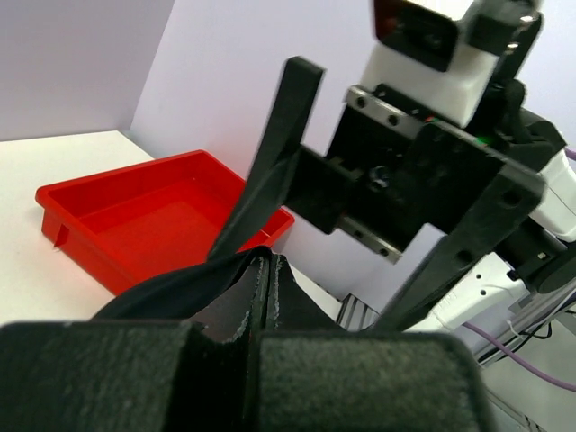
**Is it more than 300 mm from the camera to the spot at pixel (106, 300)?
(A) Yes
(B) No**
A

**Please report the distance between the lens and the spot at pixel (248, 312).
(A) 49 mm
(B) 85 mm**
B

**Who's farther from the camera here, the spot at pixel (210, 61) or the spot at pixel (433, 257)?
(A) the spot at pixel (210, 61)
(B) the spot at pixel (433, 257)**
A

**Distance of the spot at pixel (518, 50) from the lens?
(A) 226 mm
(B) 438 mm**
A

**Distance, the spot at pixel (307, 275) to the spot at pixel (106, 300)?
(A) 486 mm
(B) 945 mm
(C) 250 mm
(D) 1835 mm**
A

**In three-dimensional space, how far apart are the spot at pixel (210, 61) and the spot at pixel (518, 50)?
(A) 705 mm
(B) 476 mm**
A

**does the spot at pixel (307, 275) sit further than 2000 mm away from the lens
(A) Yes
(B) No**
B

**What depth does the camera see the spot at pixel (193, 92) at?
(A) 836 mm
(B) 456 mm**
A

